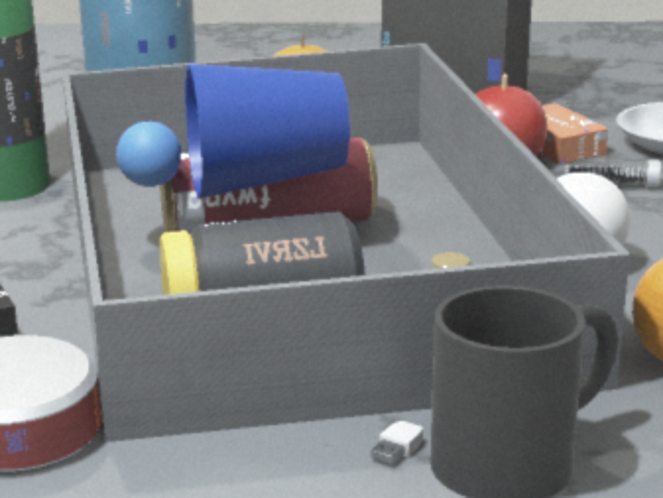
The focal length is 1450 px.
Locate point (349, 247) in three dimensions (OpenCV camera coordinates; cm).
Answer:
(0.9, -0.1, 75.7)

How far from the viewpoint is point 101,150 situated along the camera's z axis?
1.036 m

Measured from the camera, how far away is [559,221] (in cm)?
80.0

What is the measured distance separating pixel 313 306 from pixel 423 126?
1.291 feet

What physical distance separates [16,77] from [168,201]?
0.157 metres

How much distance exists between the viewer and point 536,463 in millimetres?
648

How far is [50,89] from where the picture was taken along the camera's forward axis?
1.229 meters

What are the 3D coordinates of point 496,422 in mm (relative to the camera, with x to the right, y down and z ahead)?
(72, 75, 638)

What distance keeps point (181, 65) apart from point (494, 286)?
0.414 m

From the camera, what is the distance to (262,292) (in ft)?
2.255

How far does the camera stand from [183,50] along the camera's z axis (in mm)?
1072

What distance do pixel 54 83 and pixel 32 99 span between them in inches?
10.51

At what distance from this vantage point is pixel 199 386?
0.701 m

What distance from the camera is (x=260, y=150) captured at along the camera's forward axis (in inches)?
33.13
